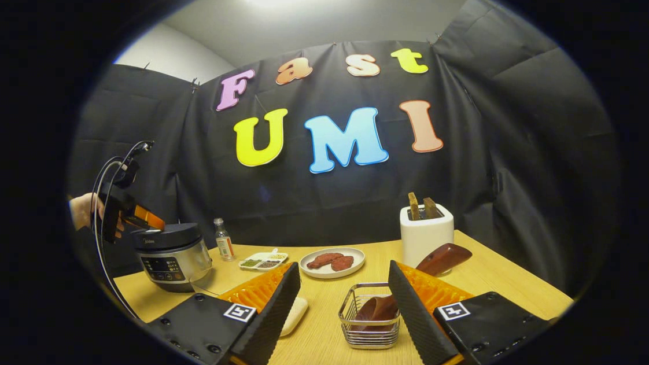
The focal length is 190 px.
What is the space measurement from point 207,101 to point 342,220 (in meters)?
1.243

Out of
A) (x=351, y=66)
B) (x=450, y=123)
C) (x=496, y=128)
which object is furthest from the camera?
(x=351, y=66)

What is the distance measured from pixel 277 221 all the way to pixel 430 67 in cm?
133.2

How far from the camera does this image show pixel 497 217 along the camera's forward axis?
21.50 inches

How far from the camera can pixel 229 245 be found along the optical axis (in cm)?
64.2

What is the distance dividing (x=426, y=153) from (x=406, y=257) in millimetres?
603

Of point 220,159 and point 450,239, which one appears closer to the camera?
point 450,239

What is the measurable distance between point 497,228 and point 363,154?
0.749m

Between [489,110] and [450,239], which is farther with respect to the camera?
[489,110]

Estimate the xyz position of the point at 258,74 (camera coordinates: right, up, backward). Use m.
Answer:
(-0.448, 0.780, -0.948)

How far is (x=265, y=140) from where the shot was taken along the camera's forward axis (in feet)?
2.900

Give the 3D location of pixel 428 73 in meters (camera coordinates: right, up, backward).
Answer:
(0.591, 0.753, -0.787)

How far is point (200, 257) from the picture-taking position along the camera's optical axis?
1.345 ft

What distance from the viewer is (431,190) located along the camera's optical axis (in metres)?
0.732

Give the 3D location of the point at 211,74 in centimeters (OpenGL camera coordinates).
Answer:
(-146.7, 153.3, -161.0)

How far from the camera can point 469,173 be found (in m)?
0.679

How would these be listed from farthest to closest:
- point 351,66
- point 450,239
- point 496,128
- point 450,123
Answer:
point 351,66 → point 450,123 → point 496,128 → point 450,239

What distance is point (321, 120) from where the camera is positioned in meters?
0.846

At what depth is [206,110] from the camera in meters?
0.975

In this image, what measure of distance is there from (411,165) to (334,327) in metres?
0.755

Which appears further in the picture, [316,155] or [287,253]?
[316,155]

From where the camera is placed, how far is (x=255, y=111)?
0.911m

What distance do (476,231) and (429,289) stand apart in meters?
0.867
